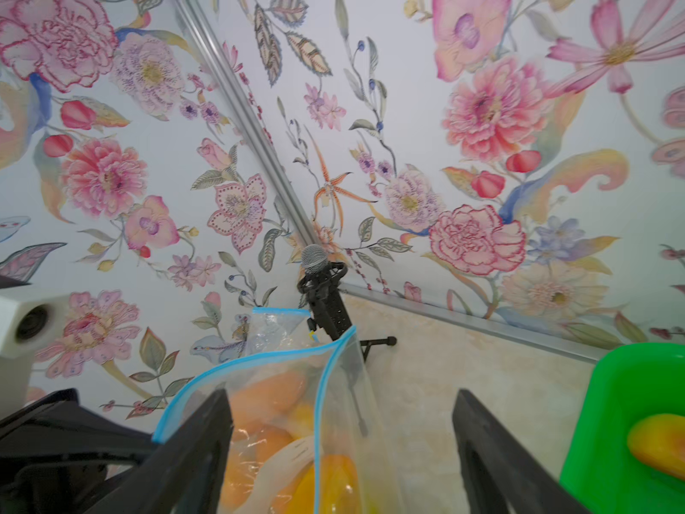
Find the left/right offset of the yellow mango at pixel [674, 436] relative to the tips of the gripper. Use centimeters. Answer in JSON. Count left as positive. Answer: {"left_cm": -29.9}
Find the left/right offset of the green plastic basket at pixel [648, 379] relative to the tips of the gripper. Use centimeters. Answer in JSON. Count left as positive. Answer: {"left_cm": -29.9}
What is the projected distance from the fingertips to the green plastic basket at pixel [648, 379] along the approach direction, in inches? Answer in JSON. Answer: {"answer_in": 5.5}
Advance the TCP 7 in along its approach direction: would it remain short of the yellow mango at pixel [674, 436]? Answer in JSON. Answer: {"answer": false}
